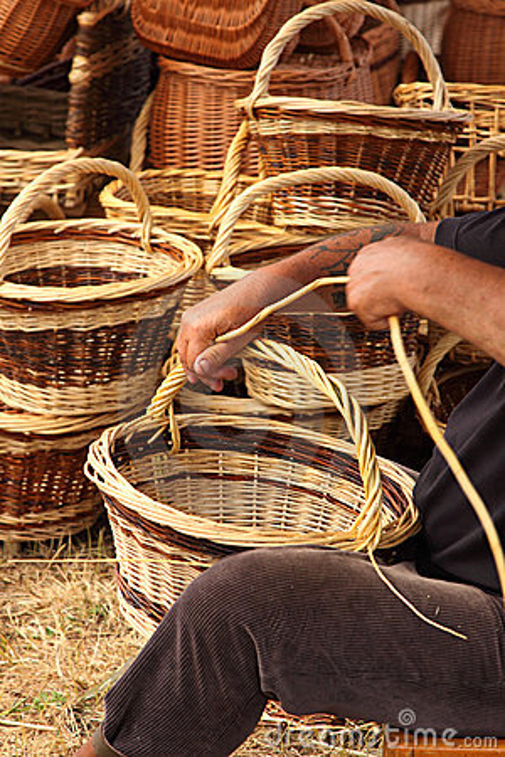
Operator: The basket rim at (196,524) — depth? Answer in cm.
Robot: 187.6
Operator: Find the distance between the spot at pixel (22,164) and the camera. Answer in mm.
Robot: 2843
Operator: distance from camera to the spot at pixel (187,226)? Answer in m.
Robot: 2.804
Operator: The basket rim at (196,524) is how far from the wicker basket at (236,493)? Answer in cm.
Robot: 47.5
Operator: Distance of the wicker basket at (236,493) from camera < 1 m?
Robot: no
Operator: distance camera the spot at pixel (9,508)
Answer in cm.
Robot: 251.6
